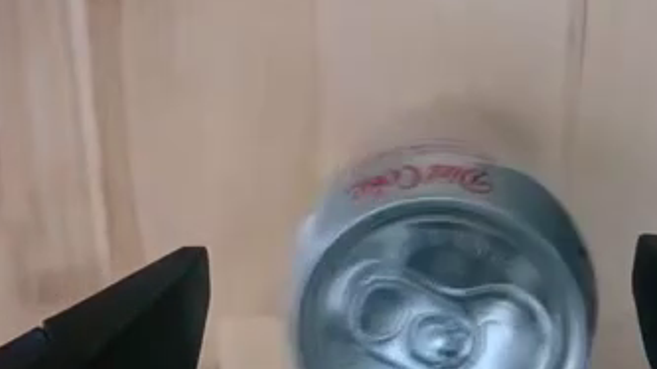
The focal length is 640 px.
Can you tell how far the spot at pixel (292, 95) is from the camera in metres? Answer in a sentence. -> The depth is 0.242 m.
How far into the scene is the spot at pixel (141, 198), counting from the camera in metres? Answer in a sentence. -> It's roughly 0.260 m from the lens.
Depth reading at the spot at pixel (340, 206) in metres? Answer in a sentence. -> I'd estimate 0.134 m.
